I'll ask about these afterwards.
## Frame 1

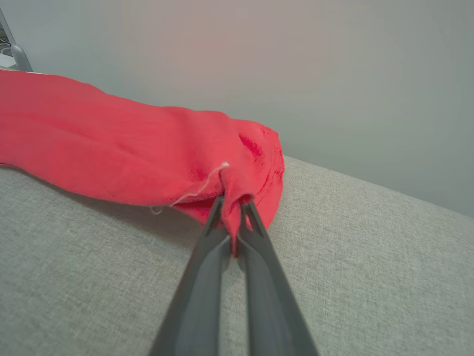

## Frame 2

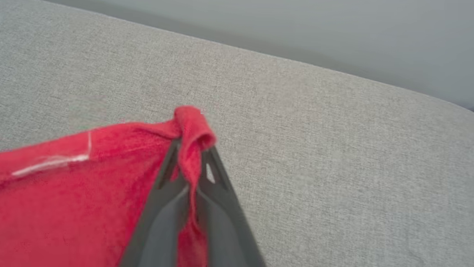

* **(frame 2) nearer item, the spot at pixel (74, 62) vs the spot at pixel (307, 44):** The spot at pixel (74, 62).
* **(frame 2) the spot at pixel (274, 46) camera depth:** 52.3 centimeters.
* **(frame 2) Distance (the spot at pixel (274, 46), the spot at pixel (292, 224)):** 35.9 centimeters.
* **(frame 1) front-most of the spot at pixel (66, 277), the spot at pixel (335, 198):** The spot at pixel (66, 277).
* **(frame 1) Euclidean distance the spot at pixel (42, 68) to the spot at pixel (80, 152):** 64.7 centimeters.
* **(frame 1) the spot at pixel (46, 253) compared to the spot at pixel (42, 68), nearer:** The spot at pixel (46, 253).
